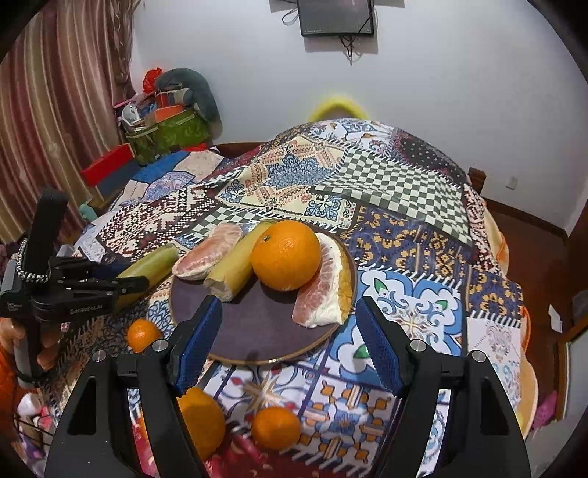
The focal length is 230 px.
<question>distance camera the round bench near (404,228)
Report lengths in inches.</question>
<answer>Somewhere near 11.3 in.</answer>
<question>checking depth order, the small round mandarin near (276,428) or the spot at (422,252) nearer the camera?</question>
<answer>The small round mandarin near (276,428) is nearer.</answer>
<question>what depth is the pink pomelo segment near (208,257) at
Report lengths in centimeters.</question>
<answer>23.9 cm or so.</answer>
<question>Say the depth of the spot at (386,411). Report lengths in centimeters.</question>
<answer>Roughly 12.3 cm.</answer>
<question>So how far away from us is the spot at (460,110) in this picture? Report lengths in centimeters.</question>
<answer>The spot at (460,110) sits about 82.6 cm away.</answer>
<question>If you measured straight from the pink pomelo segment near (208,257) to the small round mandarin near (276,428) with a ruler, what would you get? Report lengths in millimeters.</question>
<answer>Roughly 183 mm.</answer>
